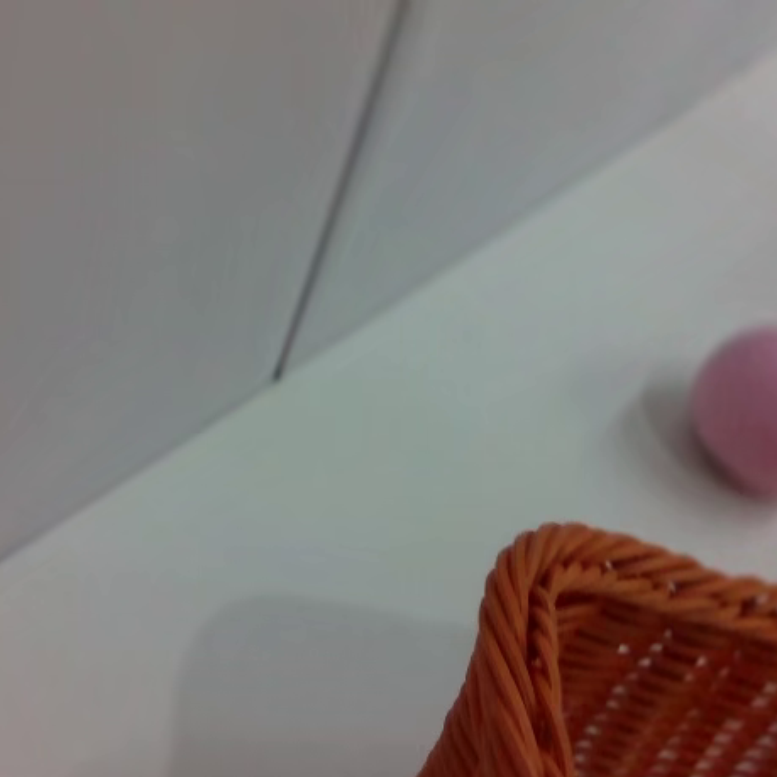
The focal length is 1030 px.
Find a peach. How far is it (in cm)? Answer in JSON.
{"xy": [762, 410], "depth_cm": 40.7}
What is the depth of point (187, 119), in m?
0.244
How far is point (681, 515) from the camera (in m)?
0.415
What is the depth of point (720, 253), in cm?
53.0
